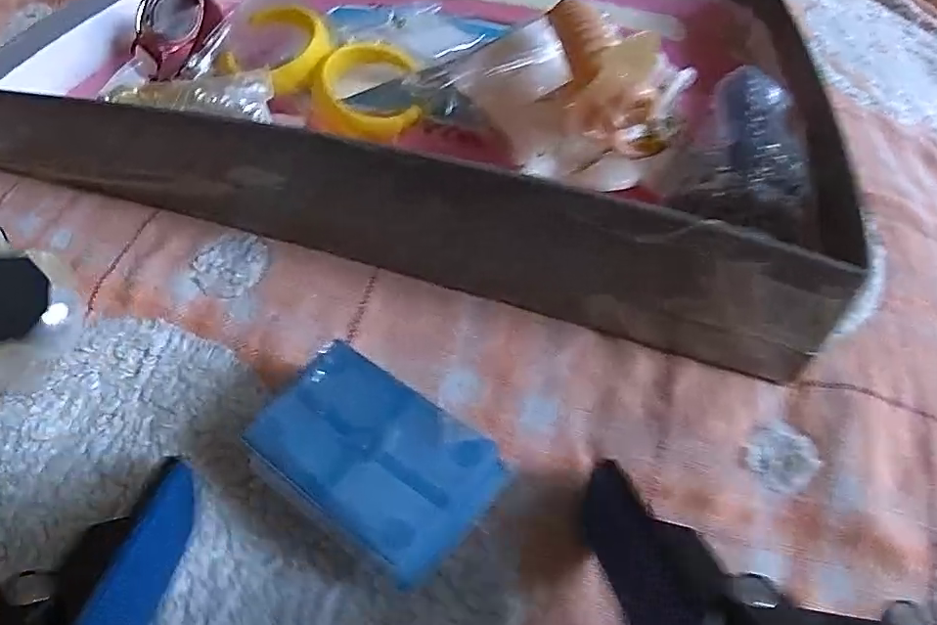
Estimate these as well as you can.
<question>For a robot that picked up the shallow box near (658, 277), which way would it carry it to reach the small blue plastic box near (371, 458), left or right in the frame?</question>
<answer>left</answer>
<question>Considering only the image's vertical axis, to reach the small blue plastic box near (371, 458), which way does the shallow box near (658, 277) need to move?</question>
<answer>down</answer>
<question>Is the small blue plastic box near (371, 458) too broad to fit between fingers with a 53 mm opening?</question>
<answer>no</answer>
